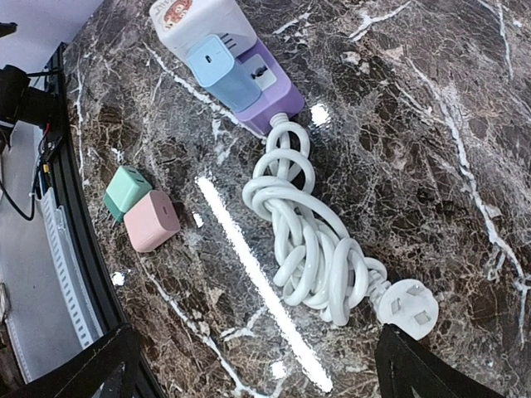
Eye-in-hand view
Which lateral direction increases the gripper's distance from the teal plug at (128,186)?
Right.
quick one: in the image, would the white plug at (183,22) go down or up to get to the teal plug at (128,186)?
Down.
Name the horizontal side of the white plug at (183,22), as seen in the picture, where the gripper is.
Right.
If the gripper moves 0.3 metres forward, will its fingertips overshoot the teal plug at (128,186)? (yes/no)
Yes.
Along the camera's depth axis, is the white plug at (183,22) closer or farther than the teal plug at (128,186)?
Closer.
